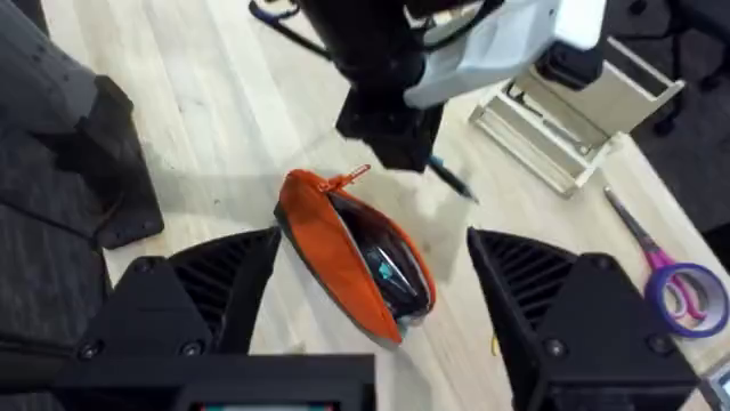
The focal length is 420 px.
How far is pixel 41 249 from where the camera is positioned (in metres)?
1.345

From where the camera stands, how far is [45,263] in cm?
133.2

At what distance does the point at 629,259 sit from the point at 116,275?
670mm

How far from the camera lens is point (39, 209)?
1.361 metres

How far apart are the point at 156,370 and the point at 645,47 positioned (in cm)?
243.5

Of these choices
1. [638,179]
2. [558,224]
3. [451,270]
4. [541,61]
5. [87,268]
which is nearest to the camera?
[541,61]

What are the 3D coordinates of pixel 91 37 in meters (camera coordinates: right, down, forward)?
(-0.401, -0.233, 0.600)

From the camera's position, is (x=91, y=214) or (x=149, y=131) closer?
(x=91, y=214)

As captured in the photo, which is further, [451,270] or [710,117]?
[710,117]

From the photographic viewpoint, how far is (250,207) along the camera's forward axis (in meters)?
0.540

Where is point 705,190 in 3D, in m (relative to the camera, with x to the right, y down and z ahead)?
(1.347, -0.035, 1.674)

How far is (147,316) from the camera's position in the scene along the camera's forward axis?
125 mm

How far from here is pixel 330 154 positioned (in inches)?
23.05

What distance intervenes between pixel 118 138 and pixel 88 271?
1106 mm

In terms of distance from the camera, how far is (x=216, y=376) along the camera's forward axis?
0.102 meters

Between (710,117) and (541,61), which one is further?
(710,117)

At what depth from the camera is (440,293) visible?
53.2 cm

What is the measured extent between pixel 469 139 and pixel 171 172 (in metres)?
0.420

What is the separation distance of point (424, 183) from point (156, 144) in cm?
36.6

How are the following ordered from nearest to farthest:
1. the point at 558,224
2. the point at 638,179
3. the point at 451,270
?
the point at 451,270, the point at 558,224, the point at 638,179

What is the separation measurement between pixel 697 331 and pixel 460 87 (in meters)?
0.508

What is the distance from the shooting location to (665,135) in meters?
1.729

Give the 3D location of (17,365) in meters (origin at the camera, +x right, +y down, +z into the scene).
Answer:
(-0.207, 0.098, 0.245)
